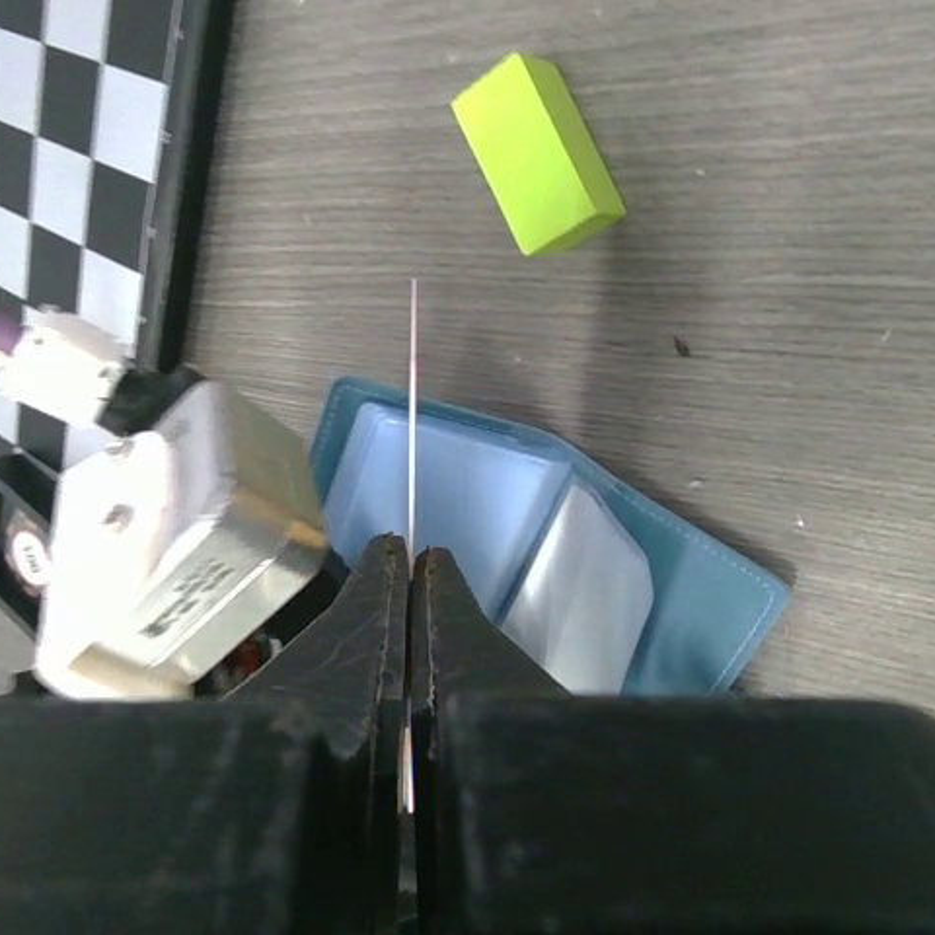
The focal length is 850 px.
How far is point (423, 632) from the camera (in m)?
0.101
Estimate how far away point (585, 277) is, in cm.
25.7
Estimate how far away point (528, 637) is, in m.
0.284
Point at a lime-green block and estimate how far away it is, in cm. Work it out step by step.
Position in the image: (513, 108)
Endpoints: (485, 178), (587, 129)
Span in the image = sqrt((587 - 485)^2 + (178 - 129)^2) = 113 px
Real span ≈ 3.2 cm
Depth = focal length * real span / span in the image = 850 * 3.2 / 113 = 24.1 cm
